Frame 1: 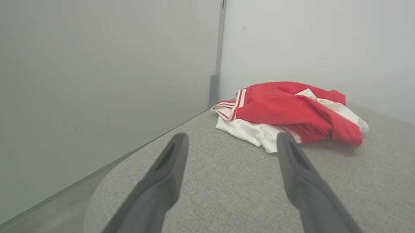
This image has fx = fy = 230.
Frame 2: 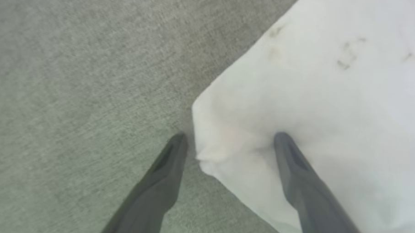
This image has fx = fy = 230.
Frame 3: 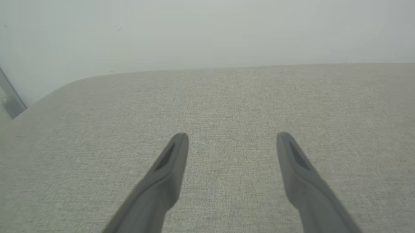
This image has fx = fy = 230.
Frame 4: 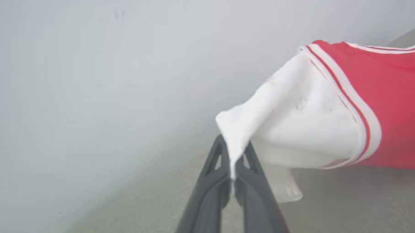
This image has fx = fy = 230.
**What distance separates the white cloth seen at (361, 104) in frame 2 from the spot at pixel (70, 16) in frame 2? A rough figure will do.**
13 cm

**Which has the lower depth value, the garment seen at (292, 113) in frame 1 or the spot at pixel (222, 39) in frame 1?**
The garment seen at (292, 113) in frame 1

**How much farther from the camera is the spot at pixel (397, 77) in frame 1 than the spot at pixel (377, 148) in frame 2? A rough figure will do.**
44 cm

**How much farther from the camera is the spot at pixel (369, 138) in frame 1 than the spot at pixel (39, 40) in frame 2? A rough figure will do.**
23 cm

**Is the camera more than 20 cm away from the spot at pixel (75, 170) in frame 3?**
Yep

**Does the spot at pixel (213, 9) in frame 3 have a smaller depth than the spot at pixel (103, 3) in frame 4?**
Nope

